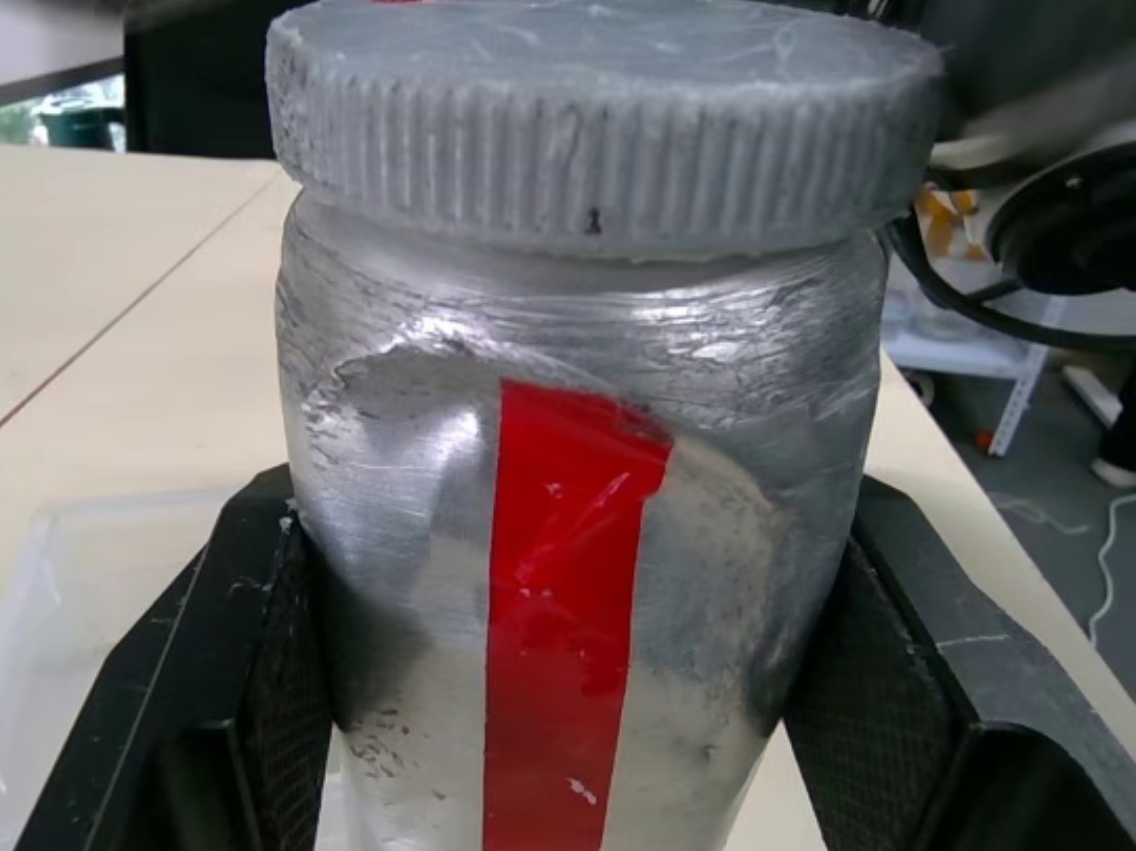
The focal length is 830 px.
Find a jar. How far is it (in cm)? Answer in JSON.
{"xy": [582, 276], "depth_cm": 5.5}
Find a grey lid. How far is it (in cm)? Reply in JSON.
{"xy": [509, 150], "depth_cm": 5.2}
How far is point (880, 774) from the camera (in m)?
0.065
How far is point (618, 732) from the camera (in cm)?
6.8
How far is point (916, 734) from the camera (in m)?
0.061
